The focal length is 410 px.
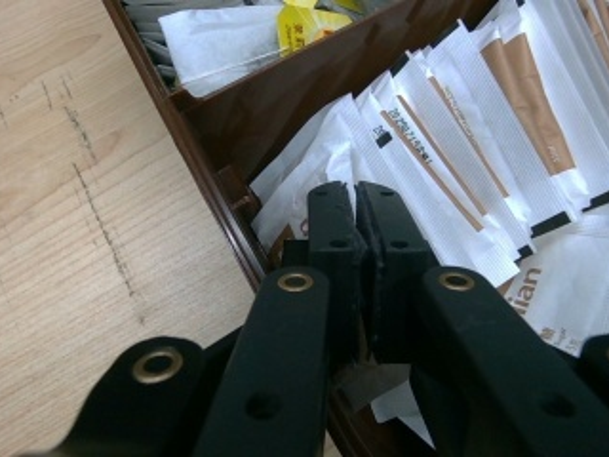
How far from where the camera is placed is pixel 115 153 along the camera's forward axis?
0.17m

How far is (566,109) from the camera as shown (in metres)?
0.10

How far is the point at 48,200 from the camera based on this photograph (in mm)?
165

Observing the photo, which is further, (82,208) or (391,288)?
(82,208)

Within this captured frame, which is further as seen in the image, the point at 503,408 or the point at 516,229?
the point at 516,229

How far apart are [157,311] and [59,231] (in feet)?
0.17

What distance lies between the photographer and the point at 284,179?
131mm

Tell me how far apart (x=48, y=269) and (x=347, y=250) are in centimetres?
12.6

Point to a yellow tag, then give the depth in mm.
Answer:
[303, 19], 132 mm

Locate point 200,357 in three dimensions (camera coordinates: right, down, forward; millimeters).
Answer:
(-15, 19, 63)

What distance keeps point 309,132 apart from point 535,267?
75mm

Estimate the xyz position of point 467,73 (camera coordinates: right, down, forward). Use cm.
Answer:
(4.7, -4.5, 11.7)

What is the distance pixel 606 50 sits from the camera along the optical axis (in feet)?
0.34

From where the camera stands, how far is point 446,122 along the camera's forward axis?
0.11m

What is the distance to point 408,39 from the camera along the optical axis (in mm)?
125

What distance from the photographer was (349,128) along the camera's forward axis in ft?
0.39

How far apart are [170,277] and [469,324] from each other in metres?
0.11

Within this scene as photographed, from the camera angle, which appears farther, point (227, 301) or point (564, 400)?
point (227, 301)

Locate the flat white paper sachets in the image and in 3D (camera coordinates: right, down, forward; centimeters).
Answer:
(450,162), at (4.0, -1.8, 11.1)
